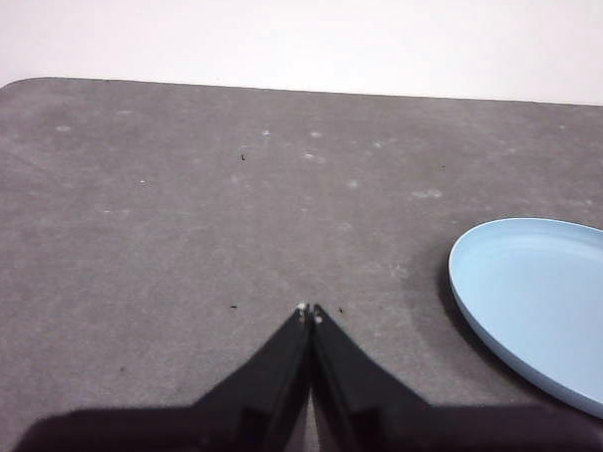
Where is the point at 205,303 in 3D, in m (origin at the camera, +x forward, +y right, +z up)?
(0.304, -0.064, -0.052)

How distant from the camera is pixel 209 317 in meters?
0.293

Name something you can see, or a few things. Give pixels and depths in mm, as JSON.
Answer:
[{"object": "plate", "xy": [546, 303], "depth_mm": 326}]

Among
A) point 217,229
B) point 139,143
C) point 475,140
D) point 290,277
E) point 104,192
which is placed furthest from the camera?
point 475,140

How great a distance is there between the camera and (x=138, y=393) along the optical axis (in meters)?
0.242

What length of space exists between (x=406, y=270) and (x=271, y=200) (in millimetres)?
148

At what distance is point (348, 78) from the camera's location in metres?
0.754

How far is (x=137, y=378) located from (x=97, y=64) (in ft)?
2.011

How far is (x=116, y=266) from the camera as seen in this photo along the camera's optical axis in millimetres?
330

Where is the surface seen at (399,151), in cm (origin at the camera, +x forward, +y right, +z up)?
(56.4, 12.2, 9.3)

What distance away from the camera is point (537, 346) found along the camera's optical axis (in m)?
0.289

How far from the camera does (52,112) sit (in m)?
0.585

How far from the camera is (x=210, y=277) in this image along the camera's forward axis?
328 mm

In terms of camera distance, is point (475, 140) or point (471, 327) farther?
point (475, 140)

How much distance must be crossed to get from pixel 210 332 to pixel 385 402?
218mm

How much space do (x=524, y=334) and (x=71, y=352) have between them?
0.923 ft

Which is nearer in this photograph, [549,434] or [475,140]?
[549,434]

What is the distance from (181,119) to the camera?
0.595 meters
